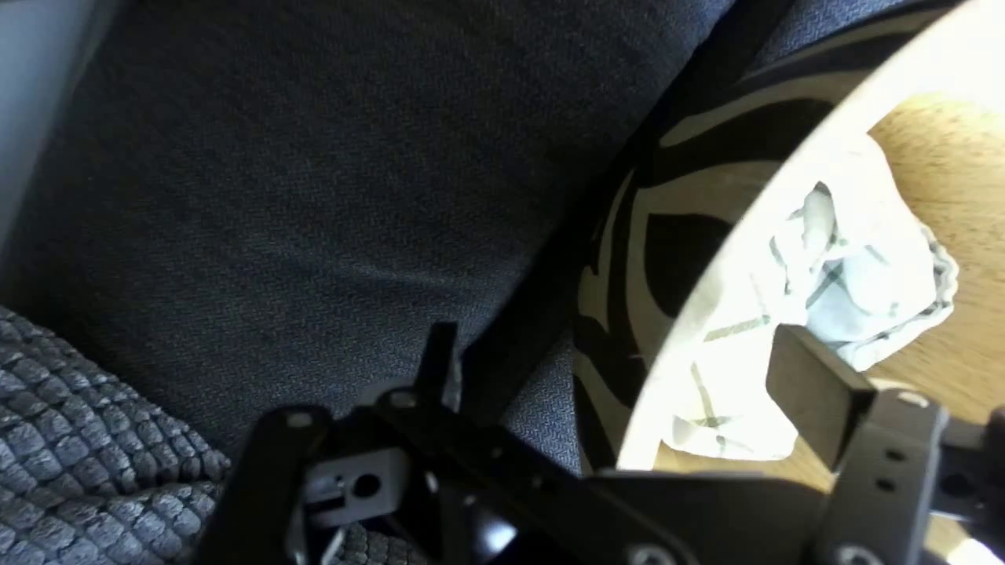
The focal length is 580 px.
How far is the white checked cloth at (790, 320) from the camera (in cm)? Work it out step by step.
Physical size: about 14.6 cm
Opposite edges: (673, 422), (912, 214)
Size in pixels = sqrt((912 - 673)^2 + (422 - 214)^2) = 317 px
Distance from the camera = focal length * physical size / size in pixels = 580 * 14.6 / 317 = 26.7 cm
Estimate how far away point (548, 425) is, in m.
0.366
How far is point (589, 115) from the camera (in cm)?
29.9
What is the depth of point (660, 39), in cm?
30.0
